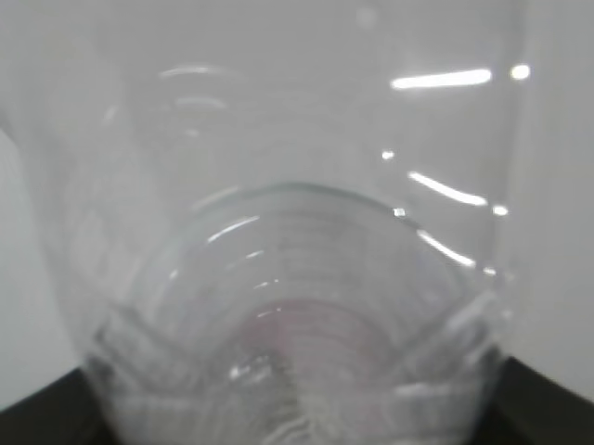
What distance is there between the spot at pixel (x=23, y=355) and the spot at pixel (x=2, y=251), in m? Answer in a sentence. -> The distance is about 0.081 m.
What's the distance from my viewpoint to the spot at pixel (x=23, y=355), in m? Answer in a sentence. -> The camera is 0.308 m from the spot at pixel (x=23, y=355).
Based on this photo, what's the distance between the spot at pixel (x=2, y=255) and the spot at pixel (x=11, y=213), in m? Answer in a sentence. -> I get 0.033 m.
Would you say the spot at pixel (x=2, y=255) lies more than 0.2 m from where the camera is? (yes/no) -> yes
